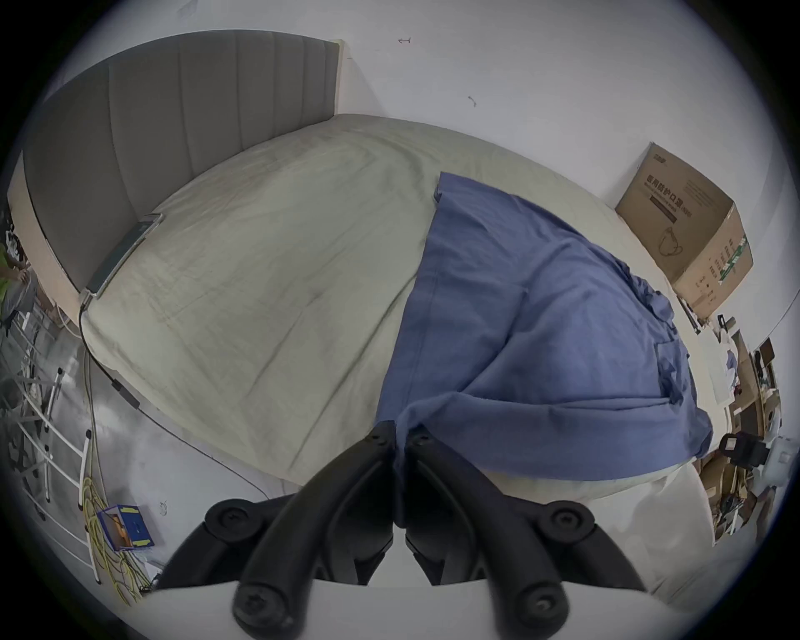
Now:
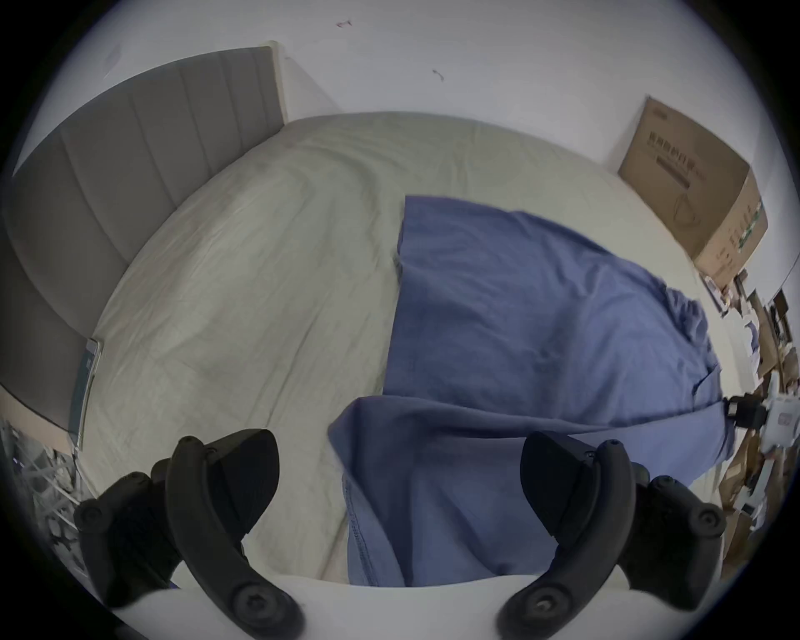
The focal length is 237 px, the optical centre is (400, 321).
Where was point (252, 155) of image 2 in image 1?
[312, 129]
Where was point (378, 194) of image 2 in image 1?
[420, 169]
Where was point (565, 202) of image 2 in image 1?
[554, 206]
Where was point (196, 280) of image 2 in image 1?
[282, 184]
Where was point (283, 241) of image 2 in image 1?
[355, 177]
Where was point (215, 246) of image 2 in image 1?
[296, 171]
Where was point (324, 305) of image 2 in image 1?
[388, 207]
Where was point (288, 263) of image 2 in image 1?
[361, 187]
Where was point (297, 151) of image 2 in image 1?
[354, 134]
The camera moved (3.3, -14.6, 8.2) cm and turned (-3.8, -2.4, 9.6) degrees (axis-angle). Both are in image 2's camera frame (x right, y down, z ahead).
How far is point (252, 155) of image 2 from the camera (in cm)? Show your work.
Match in image 1: (312, 129)
Lens distortion: too large to triangulate
Depth by eye ≈ 42.7 cm
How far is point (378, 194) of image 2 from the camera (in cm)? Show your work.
Match in image 1: (420, 169)
Lens distortion: too large to triangulate
Depth by eye ≈ 28.1 cm
